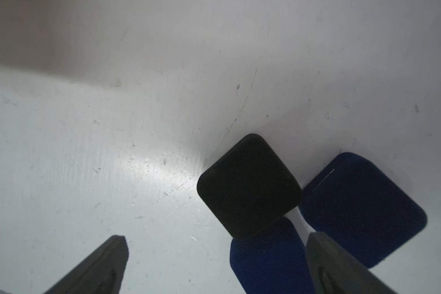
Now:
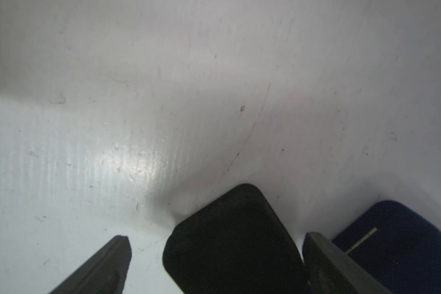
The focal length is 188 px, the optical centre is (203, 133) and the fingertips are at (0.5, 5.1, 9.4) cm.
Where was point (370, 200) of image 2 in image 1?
[334, 153]
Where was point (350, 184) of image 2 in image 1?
[318, 141]
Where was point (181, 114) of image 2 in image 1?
[197, 91]
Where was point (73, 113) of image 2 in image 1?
[125, 92]
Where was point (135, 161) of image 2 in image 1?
[164, 125]
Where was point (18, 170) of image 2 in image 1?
[85, 134]
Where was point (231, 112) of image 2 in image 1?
[230, 90]
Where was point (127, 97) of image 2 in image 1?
[161, 81]
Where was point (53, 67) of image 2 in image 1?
[114, 62]
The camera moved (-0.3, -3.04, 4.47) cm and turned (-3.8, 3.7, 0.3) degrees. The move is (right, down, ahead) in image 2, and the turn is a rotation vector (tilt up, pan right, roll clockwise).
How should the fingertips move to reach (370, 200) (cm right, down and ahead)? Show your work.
Same point in image 1: (334, 153)
Lens distortion: small
Without the rotation = (334, 153) rotated by (3.8, -3.7, -0.3) degrees = (316, 139)
Parallax in y = 139 - 200 = -61 px
Pixels from centre = 139 - 133 = 6 px
Depth = (focal length * move down - pixels from centre * move ahead) / parallax = (188 * (-3.04) - 6 * 4.47) / (-61) = (-571.52 - 26.82) / (-61) = -598.34 / (-61) = 9.8 cm
Right of the camera ≈ 8.7 cm
Down from the camera ≈ 3.3 cm
Offset = (right, down, depth) - fingertips = (8.7, 3.3, 9.8) - (0.5, 5.1, 9.4) = (8.2, -1.8, 0.4) cm
If I closed now, would that point be between the fingertips? no
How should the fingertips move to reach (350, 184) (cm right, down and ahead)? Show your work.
Same point in image 1: (318, 141)
Lens distortion: small
Without the rotation = (318, 141) rotated by (3.8, -3.7, -0.3) degrees = (302, 128)
Parallax in y = 128 - 184 = -56 px
Pixels from centre = 128 - 133 = -5 px
Depth = (focal length * move down - pixels from centre * move ahead) / parallax = (188 * (-3.04) - (-5) * 4.47) / (-56) = (-571.52 - (-22.35)) / (-56) = -549.17 / (-56) = 9.8 cm
Right of the camera ≈ 7.6 cm
Down from the camera ≈ 2.5 cm
Offset = (right, down, depth) - fingertips = (7.6, 2.5, 9.8) - (0.5, 5.1, 9.4) = (7.1, -2.6, 0.4) cm
If I closed now, would that point be between the fingertips? no
